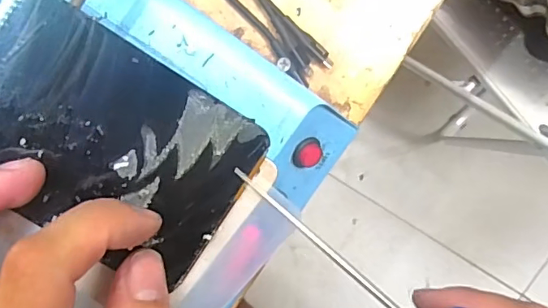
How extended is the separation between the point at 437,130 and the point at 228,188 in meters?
0.92

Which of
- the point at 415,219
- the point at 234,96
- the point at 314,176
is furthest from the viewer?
the point at 415,219

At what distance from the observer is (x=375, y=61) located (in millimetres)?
314

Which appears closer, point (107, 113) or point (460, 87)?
point (107, 113)

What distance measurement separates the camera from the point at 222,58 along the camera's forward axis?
0.23 m

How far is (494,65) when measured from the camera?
0.62m

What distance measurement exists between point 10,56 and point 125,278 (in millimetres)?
84

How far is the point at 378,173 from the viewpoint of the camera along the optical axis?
1070mm

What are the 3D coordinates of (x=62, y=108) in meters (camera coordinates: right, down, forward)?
(-0.073, -0.016, 0.168)

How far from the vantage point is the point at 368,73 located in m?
0.32

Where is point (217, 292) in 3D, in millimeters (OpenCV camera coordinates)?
(-21, 51, 193)

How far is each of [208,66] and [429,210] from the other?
967 mm

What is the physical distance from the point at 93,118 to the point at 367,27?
0.641ft

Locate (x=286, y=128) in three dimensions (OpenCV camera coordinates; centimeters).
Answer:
(0.5, -1.2, 23.6)

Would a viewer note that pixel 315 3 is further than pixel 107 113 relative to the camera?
Yes

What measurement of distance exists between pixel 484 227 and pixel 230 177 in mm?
1065

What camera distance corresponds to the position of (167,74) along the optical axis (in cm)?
16.9

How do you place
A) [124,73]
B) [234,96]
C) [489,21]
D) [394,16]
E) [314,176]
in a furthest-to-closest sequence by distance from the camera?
[489,21] > [394,16] > [314,176] > [234,96] > [124,73]

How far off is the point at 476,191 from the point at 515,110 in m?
0.50

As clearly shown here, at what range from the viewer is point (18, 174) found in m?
0.16

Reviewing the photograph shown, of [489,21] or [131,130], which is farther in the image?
[489,21]

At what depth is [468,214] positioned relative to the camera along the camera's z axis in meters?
1.12

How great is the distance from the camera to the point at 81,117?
170mm
